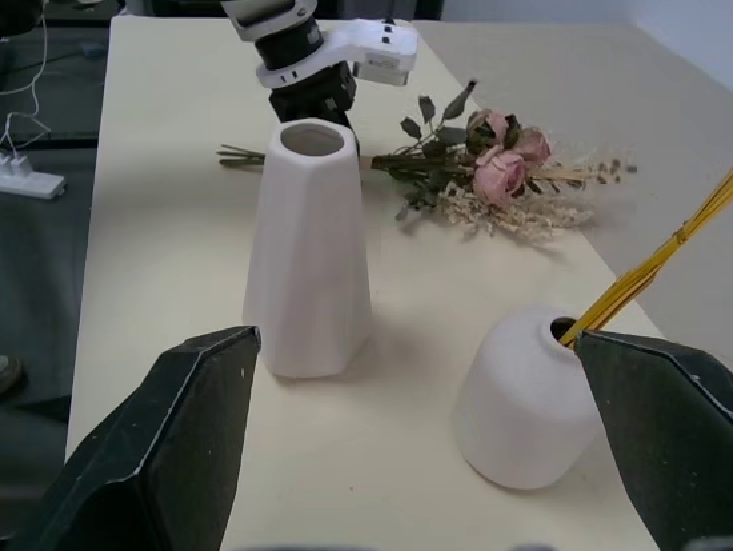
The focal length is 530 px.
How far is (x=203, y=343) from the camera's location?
84mm

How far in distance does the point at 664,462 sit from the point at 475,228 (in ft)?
1.215

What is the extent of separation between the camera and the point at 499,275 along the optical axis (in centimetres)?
40.2

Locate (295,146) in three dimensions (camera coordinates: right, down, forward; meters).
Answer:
(-0.033, -0.061, 0.250)

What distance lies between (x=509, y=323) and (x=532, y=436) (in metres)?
0.054

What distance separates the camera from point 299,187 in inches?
9.30

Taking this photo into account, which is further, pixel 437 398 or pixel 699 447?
pixel 437 398

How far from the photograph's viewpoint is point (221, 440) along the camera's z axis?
8.0 centimetres

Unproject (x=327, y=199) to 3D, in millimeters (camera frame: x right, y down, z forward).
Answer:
(-17, -34, 238)

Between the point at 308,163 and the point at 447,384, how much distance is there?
0.546 ft

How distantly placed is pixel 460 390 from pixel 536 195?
0.683 ft

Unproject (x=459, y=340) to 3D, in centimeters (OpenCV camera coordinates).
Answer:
(6.2, 4.3, 34.9)

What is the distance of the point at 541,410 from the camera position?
0.769 ft

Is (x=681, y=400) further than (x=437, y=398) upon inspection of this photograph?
No

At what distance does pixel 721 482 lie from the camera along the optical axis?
63 millimetres

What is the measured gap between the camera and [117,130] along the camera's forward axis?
476 millimetres

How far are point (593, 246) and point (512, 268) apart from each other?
8.7cm

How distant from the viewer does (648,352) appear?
0.258 feet

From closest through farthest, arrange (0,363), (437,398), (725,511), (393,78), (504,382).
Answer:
(725,511), (504,382), (437,398), (393,78), (0,363)

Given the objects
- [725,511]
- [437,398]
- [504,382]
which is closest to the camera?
[725,511]

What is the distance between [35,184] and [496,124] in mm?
1443

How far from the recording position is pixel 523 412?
0.240 m

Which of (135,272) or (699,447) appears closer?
(699,447)
